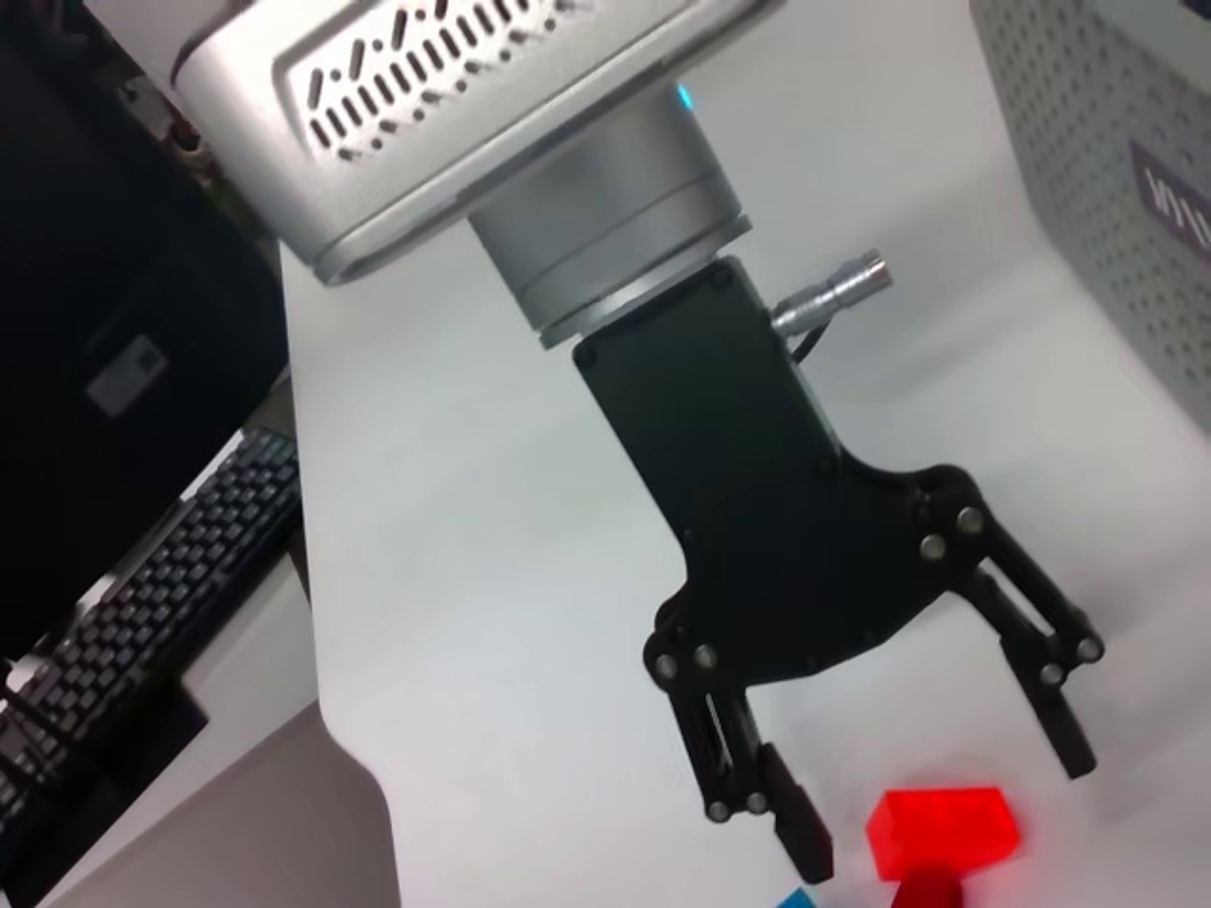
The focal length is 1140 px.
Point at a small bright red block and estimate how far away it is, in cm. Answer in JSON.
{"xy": [960, 831], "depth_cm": 29.4}
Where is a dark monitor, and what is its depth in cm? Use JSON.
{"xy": [140, 311], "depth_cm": 71.8}
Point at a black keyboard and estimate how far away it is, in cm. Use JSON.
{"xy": [157, 615], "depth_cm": 83.4}
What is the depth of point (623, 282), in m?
0.224
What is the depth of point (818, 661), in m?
0.252
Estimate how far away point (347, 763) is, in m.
0.711
